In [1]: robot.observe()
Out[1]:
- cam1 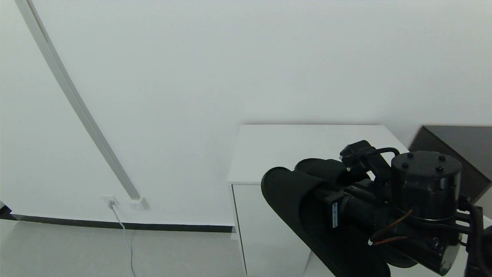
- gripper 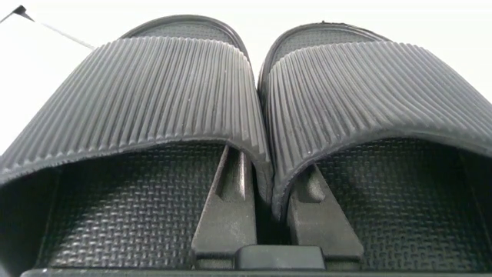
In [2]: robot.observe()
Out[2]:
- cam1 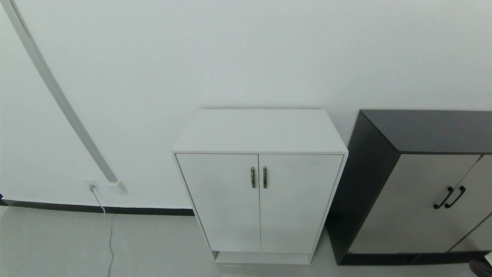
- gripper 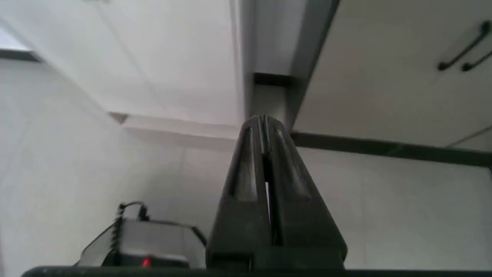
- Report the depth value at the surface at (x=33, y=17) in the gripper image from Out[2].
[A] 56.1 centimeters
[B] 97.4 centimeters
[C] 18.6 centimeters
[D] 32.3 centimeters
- [A] 56.1 centimeters
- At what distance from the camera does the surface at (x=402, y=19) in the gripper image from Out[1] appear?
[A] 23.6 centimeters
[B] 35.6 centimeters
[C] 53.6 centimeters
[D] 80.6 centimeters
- [B] 35.6 centimeters
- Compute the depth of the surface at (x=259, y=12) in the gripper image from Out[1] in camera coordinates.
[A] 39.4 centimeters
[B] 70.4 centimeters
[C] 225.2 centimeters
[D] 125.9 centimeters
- [A] 39.4 centimeters
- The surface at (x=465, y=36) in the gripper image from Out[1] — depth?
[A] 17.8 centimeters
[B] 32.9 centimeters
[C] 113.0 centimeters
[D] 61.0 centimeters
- [B] 32.9 centimeters
